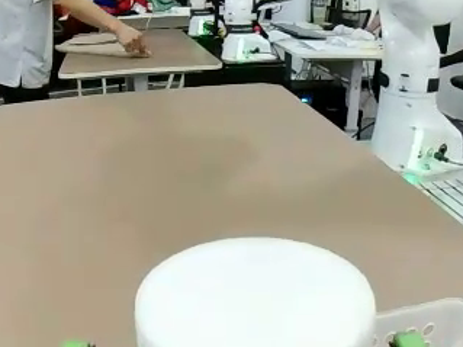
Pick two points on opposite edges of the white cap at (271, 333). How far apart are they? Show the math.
Physical span ~ 4.7 cm
Edge pixels: (137, 333), (372, 333)
Span in pixels = 372 - 137 = 235 px
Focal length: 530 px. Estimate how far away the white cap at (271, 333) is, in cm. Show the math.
Distance from the camera = focal length * physical span / span in pixels = 530 * 4.7 / 235 = 10.6 cm
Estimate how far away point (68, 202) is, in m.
0.559
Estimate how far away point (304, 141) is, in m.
0.738
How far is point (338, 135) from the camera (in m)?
0.764
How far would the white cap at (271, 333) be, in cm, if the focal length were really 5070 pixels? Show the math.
Distance from the camera = focal length * physical span / span in pixels = 5070 * 4.7 / 235 = 101.4 cm
